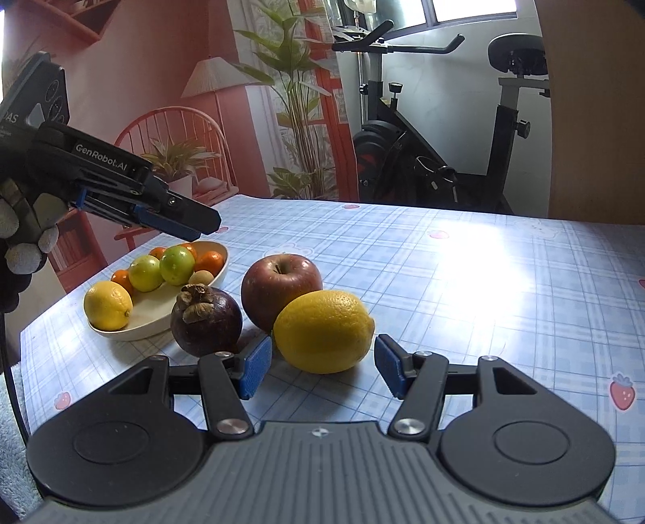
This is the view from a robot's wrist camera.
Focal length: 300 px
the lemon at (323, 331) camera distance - 145mm.
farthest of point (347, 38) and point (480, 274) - Point (347, 38).
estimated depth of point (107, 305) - 255mm.
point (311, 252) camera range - 365mm.
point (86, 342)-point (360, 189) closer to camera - Point (86, 342).
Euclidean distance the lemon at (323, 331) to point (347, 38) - 1196mm.
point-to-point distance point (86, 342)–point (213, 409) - 331mm.
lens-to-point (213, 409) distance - 64mm.
